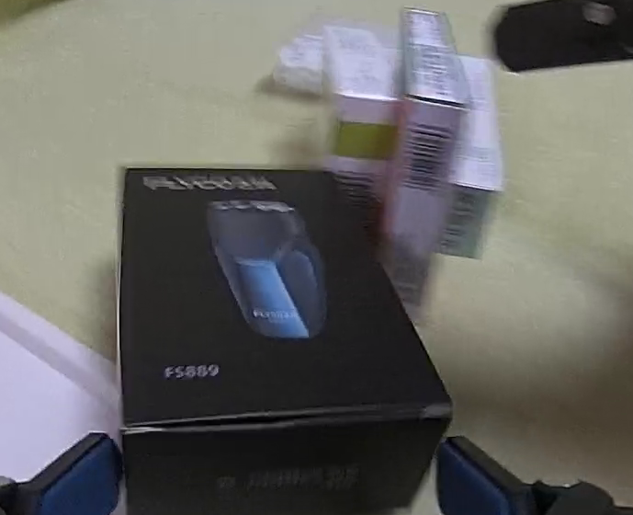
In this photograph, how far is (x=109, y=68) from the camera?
448mm

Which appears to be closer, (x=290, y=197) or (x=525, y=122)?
(x=290, y=197)

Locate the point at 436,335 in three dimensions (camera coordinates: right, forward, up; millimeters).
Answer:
(46, 262, -29)

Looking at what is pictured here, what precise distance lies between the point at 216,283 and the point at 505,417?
116 millimetres

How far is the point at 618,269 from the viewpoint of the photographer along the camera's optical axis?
0.960 feet

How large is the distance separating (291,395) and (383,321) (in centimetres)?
3.8

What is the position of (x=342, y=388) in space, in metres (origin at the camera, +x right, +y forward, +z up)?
(0.006, 0.156, -0.030)

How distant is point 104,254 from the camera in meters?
0.296

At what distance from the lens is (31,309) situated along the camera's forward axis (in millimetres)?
268

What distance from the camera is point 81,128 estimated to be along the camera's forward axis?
1.262 ft

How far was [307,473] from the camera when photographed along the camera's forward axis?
159 millimetres

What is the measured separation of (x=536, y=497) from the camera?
0.344 ft

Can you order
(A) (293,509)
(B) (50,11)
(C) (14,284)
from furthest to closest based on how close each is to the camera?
(B) (50,11) → (C) (14,284) → (A) (293,509)

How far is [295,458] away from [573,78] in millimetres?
359

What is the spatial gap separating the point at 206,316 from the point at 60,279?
14.0 cm

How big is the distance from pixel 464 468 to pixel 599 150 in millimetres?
289

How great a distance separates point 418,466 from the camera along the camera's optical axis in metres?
0.167

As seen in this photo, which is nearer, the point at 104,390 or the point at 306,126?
the point at 104,390

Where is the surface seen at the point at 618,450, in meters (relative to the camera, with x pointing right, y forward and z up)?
(0.106, 0.218, -0.066)

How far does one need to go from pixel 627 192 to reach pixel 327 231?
20.5cm

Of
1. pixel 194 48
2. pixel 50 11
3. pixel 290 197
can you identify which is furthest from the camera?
pixel 50 11

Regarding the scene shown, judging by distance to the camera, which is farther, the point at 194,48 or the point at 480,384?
the point at 194,48

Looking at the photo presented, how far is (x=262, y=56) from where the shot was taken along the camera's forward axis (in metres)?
0.448
